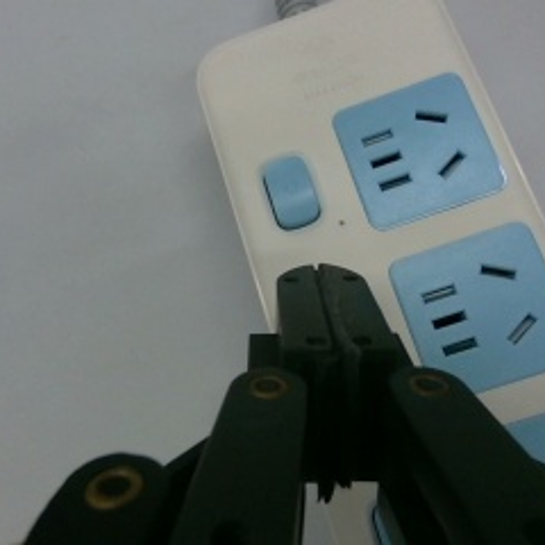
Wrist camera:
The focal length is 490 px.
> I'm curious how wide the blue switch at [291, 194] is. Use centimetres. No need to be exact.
1cm
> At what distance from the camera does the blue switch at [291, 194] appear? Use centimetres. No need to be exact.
12cm
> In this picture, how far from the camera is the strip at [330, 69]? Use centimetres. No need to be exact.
13cm
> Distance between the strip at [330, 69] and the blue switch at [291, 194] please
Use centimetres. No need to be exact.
4cm
